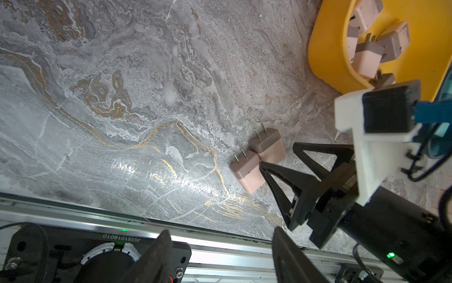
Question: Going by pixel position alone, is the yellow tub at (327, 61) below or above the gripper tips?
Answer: Above.

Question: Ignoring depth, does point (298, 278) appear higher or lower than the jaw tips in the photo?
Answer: Lower.

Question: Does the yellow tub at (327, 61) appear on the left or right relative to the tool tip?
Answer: Right.

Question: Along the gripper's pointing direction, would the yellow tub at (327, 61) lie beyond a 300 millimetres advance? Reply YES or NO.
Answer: NO.

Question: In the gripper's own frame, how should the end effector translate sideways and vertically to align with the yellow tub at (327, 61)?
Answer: Right by 135 millimetres, up by 86 millimetres.

